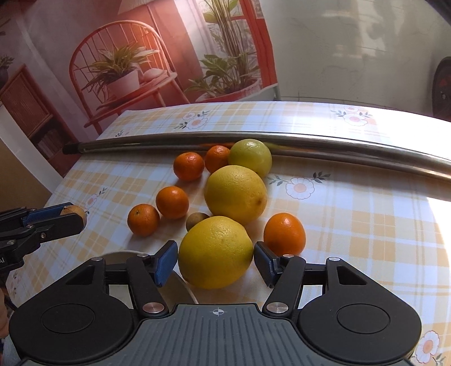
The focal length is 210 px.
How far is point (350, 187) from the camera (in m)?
0.188
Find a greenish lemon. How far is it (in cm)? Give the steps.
Location: (250, 158)
Endpoints: (231, 147), (272, 164)
Size in pixels = sqrt((272 - 231)^2 + (164 - 147)^2) = 44 px
True size: about 4.6 cm
Distance from the camera = focal length * true size / size in pixels = 210 * 4.6 / 44 = 22.0 cm
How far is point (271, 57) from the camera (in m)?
0.856
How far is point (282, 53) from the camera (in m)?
0.962
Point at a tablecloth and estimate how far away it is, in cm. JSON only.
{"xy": [366, 220], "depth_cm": 16.2}
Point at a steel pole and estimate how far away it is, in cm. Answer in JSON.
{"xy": [338, 146], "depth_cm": 19.6}
